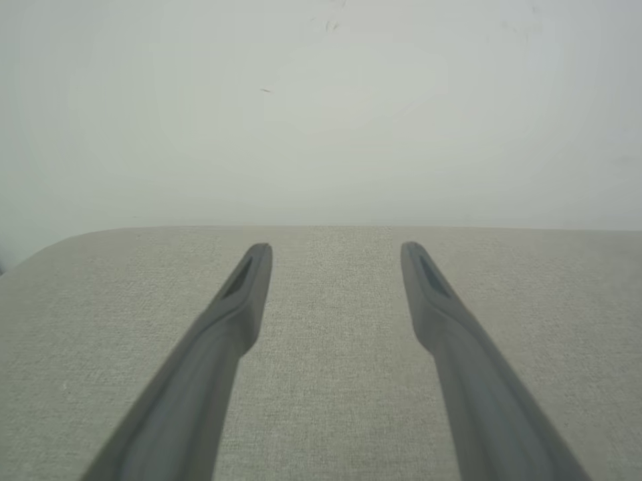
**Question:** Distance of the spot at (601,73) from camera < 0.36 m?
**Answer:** no

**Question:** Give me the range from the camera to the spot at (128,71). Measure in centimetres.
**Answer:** around 52 cm

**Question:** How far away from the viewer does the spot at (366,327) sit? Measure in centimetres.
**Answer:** around 28 cm

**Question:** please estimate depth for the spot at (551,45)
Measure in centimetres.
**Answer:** around 46 cm

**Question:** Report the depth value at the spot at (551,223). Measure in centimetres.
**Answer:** around 61 cm

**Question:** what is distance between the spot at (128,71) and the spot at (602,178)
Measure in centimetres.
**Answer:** around 84 cm

